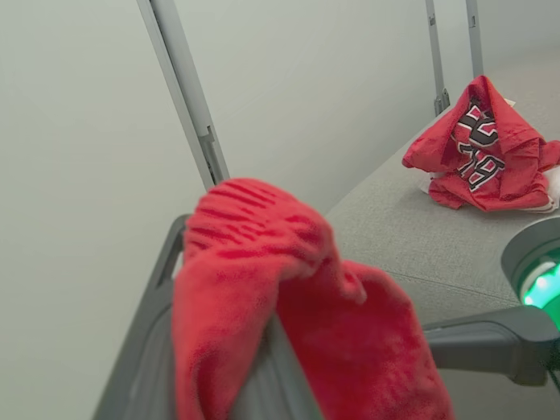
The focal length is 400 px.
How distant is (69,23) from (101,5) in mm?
68

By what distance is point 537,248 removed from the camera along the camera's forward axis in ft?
0.59

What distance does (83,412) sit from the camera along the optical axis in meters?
0.62

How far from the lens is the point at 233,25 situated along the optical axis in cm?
79.8

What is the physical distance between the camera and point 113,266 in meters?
0.65

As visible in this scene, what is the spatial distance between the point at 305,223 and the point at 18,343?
24.89 inches

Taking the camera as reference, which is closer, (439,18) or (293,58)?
(293,58)

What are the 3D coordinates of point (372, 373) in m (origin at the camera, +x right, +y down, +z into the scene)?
(0.026, 0.047, 0.118)

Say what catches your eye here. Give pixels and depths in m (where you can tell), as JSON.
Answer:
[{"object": "crumpled red jersey", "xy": [483, 151], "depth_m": 0.515}, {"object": "red garment", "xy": [344, 373]}]

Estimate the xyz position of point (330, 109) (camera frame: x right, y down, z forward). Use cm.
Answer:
(13.3, -27.4, 108.7)

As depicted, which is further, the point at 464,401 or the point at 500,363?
the point at 464,401

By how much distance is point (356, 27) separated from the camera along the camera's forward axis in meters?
1.14

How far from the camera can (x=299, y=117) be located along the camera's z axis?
99.4 cm

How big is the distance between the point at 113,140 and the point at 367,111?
83.8 centimetres

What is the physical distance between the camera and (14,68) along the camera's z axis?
0.49m

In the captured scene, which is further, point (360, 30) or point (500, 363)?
point (360, 30)

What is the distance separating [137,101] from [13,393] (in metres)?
0.51

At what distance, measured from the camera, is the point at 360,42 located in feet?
3.83
